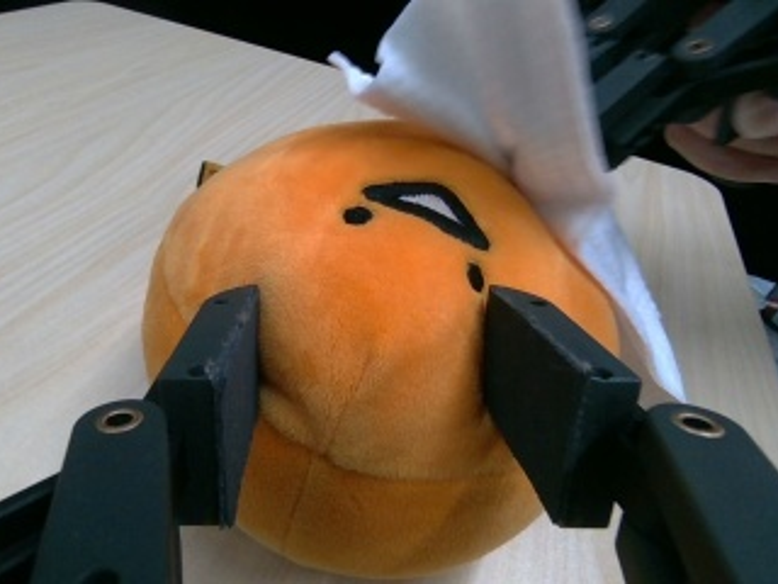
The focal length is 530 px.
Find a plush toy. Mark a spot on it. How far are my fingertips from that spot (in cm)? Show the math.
Where the fingertips would meet: pixel (373, 322), depth ≈ 11.2 cm
Plush toy: pixel (382, 329), depth ≈ 9.1 cm
Ahead = object depth - fingertip depth = 9.1 - 11.2 = -2.1 cm
Right of the fingertips ≈ 0.0 cm
Down from the fingertips ≈ 0.0 cm
Distance = √(ahead² + right² + down²) = √((-2.1)² + 0.0² + 0.0²) = 2.1 cm
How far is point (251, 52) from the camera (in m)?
0.470
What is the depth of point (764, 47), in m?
0.130
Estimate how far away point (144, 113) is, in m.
0.347
